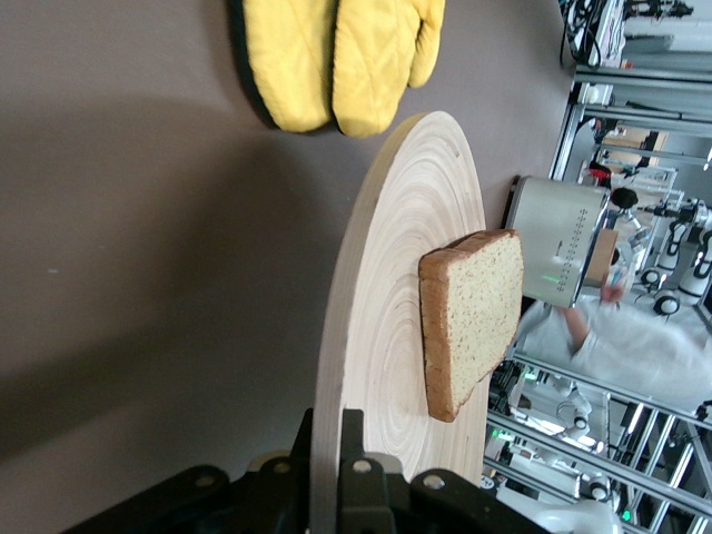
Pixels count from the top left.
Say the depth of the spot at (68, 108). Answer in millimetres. Maybe 146 millimetres.
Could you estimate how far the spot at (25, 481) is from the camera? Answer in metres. About 0.168 metres.
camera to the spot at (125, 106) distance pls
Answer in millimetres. 162 millimetres.
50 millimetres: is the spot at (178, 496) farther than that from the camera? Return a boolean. True
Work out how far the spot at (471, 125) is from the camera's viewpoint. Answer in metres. Maybe 0.538 metres.
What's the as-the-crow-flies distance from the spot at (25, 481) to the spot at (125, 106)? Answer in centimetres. Around 15.1 centimetres.
